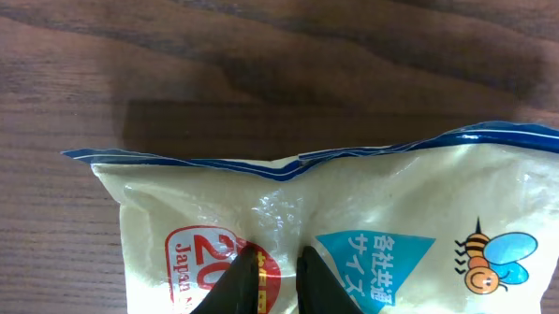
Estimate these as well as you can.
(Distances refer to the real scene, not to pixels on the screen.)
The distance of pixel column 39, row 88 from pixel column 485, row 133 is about 13.0 centimeters.
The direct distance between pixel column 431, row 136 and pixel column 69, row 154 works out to 11.4 centimeters.
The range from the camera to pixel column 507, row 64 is 9.2 centimeters.
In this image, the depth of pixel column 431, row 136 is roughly 9.6 centimeters.
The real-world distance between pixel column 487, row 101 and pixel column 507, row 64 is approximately 1.2 centimeters.
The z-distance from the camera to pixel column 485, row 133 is 8.5 centimeters.
